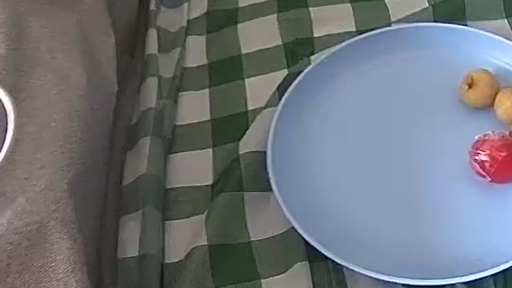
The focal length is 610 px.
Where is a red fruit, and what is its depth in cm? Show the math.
Pixel: (495, 155)
Edge pixels: (496, 132), (496, 182)
Size in pixels = 182 - 132 = 50 px
Real size ~ 2.9 cm
Distance = focal length * real size / size in pixels = 610 * 2.9 / 50 = 35.4 cm
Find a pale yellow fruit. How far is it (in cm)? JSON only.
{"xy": [477, 89], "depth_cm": 37.4}
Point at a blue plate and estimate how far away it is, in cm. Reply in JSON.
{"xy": [368, 141], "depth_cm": 37.8}
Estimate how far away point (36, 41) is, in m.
0.316
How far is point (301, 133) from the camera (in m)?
0.377
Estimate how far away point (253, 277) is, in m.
0.336
